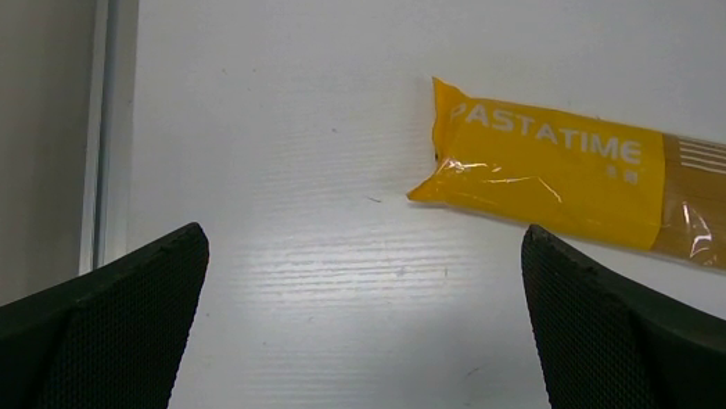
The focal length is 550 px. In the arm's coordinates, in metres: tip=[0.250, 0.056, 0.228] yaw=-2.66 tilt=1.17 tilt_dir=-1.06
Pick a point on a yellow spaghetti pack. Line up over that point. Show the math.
Yellow spaghetti pack: pixel (701, 201)
Going straight down, the gripper lands at: (397, 288)
Error right in the picture ≈ 0.187 m
Error up in the picture ≈ 0.050 m
Picture right, in the arm's axes = (cos(yaw), sin(yaw)) = (cos(-2.66), sin(-2.66)) = (-0.886, -0.463)
Picture up, in the arm's axes = (-sin(yaw), cos(yaw)) = (0.463, -0.886)
Move = error right × picture right + error up × picture up = 0.187 × (-0.886, -0.463) + 0.050 × (0.463, -0.886) = (-0.143, -0.131) m
Target = tip + move = (0.250, 0.056) + (-0.143, -0.131) = (0.107, -0.075) m
Length of the move = √((-0.143)² + (-0.131)²) = 0.194 m
Lined up to begin with (within 0.02 m)? 0.194 ≥ 0.02, so no
